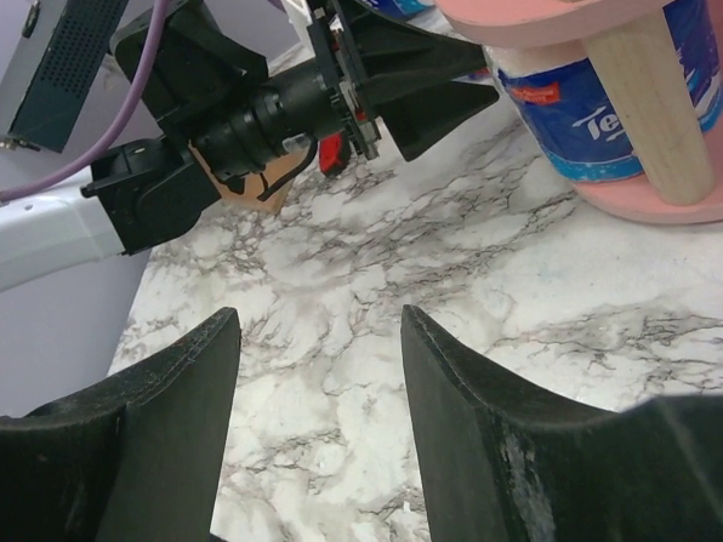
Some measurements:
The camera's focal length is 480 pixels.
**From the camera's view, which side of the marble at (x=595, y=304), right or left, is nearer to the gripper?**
left

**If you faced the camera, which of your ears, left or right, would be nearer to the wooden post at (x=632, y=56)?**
left

